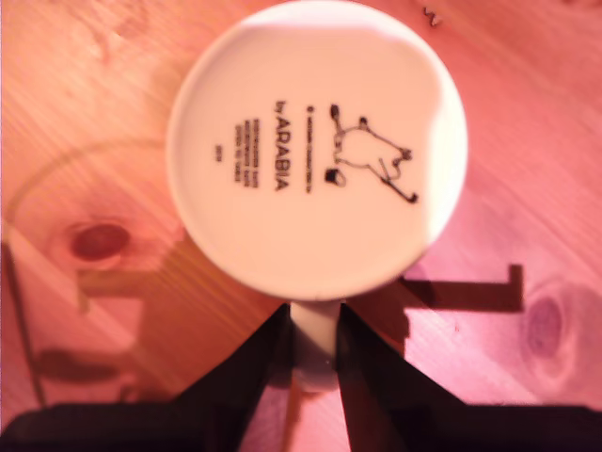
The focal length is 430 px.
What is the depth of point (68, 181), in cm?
19.3
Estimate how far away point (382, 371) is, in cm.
9.0
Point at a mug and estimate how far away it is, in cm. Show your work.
Location: (318, 137)
Edges: (219, 266), (414, 33)
Apparent span = sqrt((414 - 219)**2 + (266 - 33)**2) = 304 px
True span ~ 6.8 cm
Depth = focal length * true span / apparent span = 430 * 6.8 / 304 = 9.6 cm
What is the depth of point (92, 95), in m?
0.19
